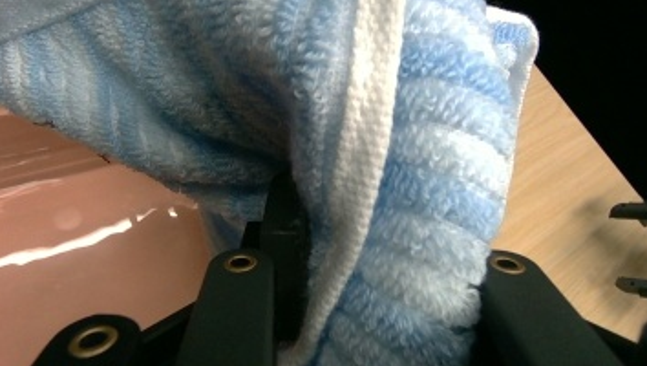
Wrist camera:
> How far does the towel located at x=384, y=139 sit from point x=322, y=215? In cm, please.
Approximately 1.9 centimetres
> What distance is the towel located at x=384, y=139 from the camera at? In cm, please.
Approximately 6.9 centimetres
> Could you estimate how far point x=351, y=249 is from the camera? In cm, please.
Approximately 7.2 centimetres
